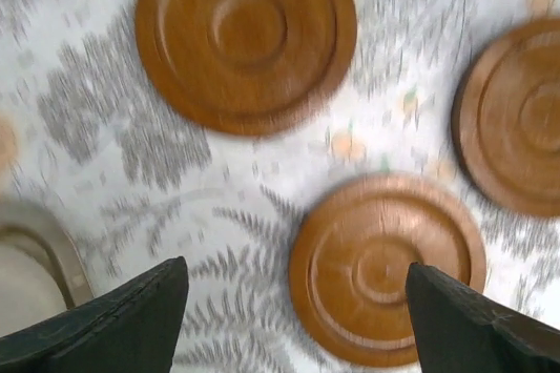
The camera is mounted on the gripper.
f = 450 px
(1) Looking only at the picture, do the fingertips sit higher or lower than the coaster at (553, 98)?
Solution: Lower
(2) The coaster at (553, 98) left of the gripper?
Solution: No
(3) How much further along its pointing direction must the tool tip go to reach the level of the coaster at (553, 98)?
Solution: 12.5 cm
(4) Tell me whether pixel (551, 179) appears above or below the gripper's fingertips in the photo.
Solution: Above
